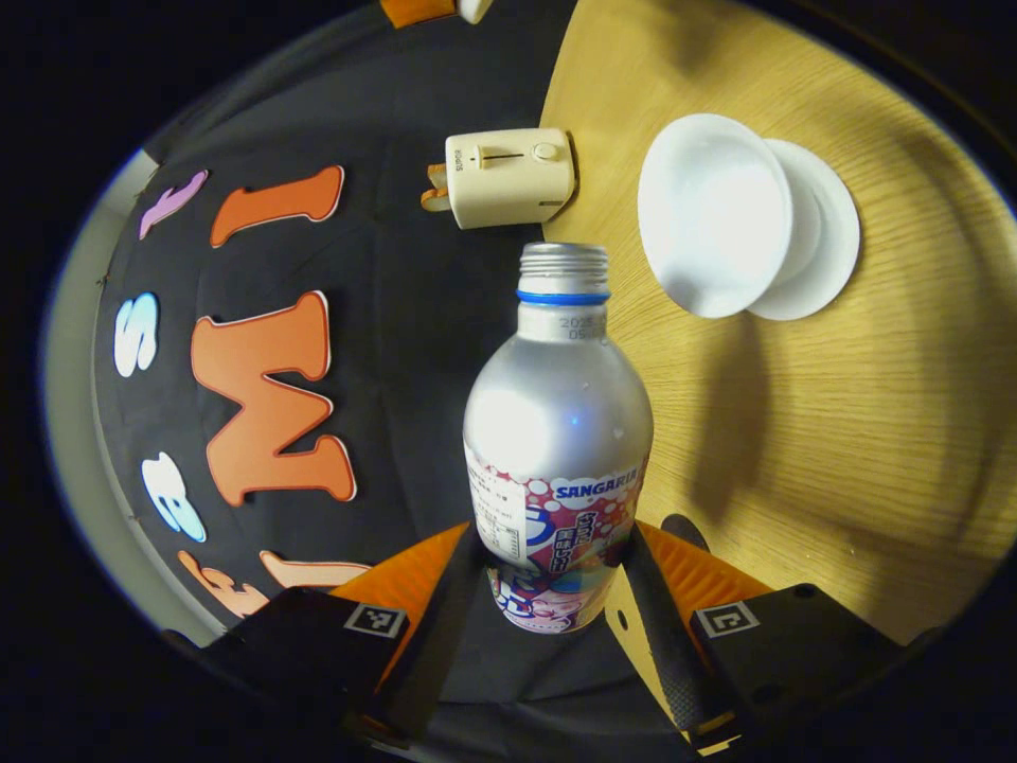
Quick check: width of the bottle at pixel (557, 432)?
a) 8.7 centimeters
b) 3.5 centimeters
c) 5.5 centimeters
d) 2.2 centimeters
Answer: c) 5.5 centimeters
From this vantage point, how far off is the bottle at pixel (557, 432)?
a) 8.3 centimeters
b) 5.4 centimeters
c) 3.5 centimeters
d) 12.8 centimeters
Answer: a) 8.3 centimeters
